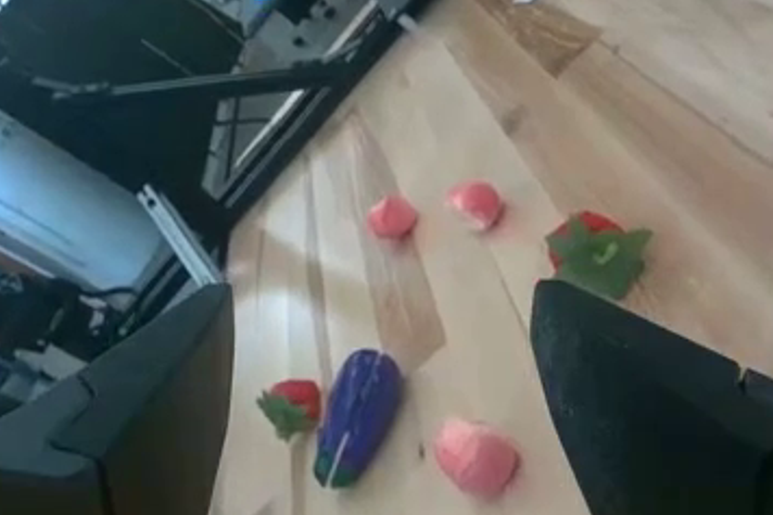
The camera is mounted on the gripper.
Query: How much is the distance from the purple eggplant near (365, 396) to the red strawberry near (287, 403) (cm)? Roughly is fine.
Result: 8
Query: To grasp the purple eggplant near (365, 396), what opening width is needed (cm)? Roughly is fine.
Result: 3
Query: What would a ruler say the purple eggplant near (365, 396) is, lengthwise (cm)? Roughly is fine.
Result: 7
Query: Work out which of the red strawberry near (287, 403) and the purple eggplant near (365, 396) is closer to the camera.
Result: purple eggplant
